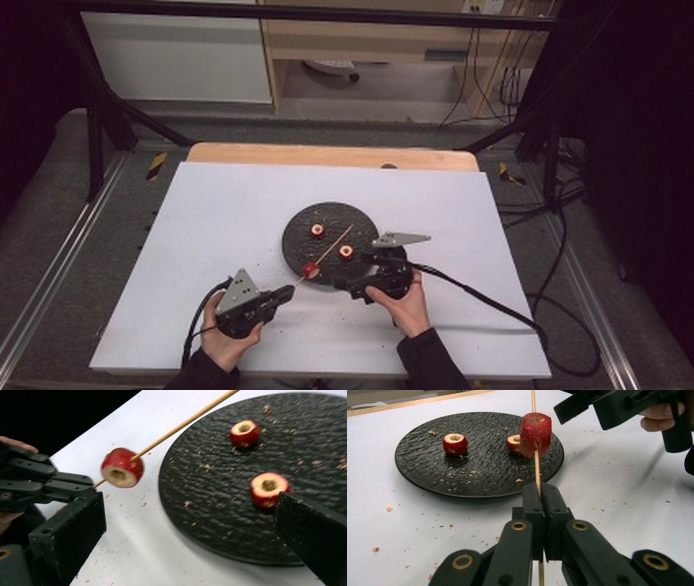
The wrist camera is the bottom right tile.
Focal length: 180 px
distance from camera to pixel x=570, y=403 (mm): 208
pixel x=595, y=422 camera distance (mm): 376
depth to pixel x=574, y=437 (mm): 319
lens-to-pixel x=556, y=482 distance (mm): 222
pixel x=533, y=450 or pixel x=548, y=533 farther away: pixel x=533, y=450
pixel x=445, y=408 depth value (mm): 366
